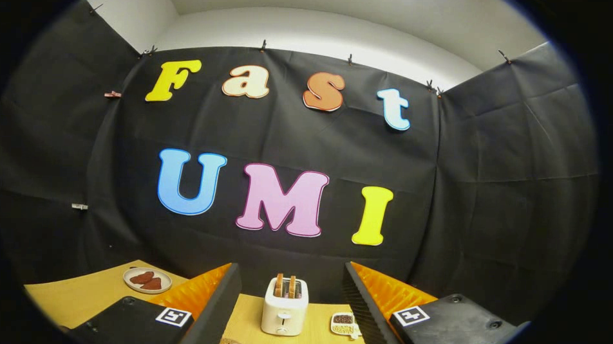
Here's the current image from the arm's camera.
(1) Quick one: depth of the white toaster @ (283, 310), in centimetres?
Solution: 41.9 centimetres
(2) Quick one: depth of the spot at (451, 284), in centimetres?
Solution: 62.9 centimetres
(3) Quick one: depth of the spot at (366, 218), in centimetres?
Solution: 83.2 centimetres
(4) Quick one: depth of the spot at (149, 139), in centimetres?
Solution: 80.4 centimetres
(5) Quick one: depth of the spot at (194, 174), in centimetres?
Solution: 79.3 centimetres
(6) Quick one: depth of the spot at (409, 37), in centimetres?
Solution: 116.9 centimetres
